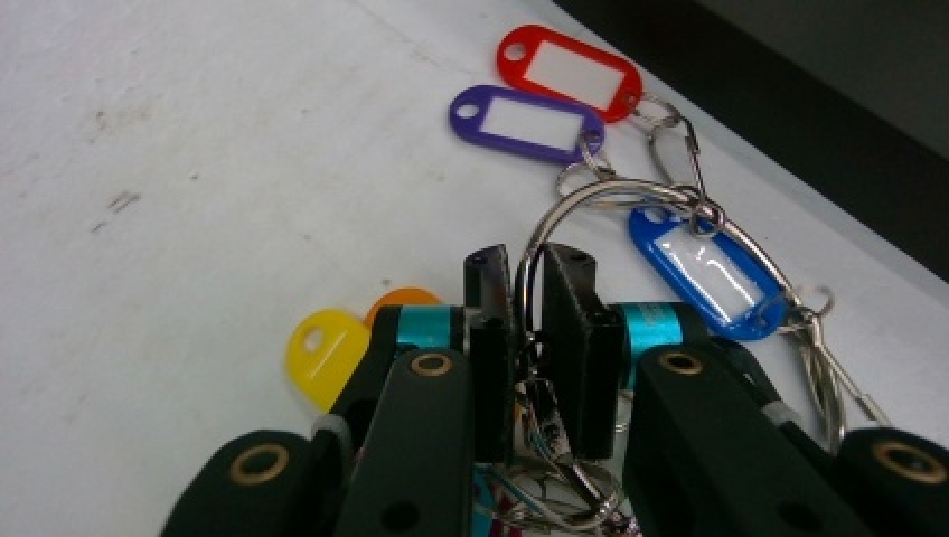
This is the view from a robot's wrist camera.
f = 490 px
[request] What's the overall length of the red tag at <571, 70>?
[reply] 0.048 metres
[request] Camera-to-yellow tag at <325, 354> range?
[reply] 0.121 metres
